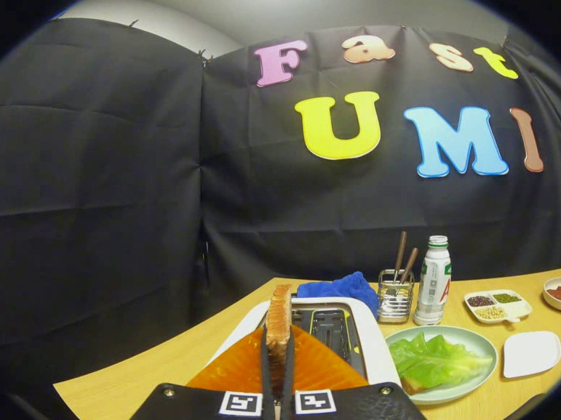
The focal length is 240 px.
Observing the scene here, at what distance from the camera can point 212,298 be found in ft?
3.40

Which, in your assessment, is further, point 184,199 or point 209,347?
point 184,199

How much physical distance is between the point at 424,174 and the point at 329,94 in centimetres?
50.3

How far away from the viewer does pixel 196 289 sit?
984 millimetres

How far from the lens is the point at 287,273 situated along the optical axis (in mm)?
898

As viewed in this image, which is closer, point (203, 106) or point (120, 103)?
point (120, 103)

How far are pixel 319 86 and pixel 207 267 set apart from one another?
104.9cm

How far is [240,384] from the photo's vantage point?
67mm

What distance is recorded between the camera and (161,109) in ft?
2.77

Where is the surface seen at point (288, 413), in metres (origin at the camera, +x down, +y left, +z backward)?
(0.075, -0.003, -0.049)

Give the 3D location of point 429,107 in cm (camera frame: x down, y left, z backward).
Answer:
(-46.0, -54.7, -68.0)

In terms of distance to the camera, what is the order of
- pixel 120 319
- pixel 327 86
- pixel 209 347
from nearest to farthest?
1. pixel 209 347
2. pixel 120 319
3. pixel 327 86

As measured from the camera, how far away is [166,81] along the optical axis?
0.85 meters

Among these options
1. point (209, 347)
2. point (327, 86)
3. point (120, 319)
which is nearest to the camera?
point (209, 347)

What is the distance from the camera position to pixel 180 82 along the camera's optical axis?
932mm

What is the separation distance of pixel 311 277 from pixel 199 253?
1.708 ft

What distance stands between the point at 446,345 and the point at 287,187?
2.524ft

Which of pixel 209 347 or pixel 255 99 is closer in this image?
pixel 209 347

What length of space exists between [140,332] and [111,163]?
0.71m

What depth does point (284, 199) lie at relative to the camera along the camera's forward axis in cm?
90.2

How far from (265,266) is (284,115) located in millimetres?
709

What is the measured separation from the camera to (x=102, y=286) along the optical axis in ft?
1.91

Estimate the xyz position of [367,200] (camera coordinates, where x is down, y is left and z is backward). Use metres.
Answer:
(-0.041, -0.296, -0.782)
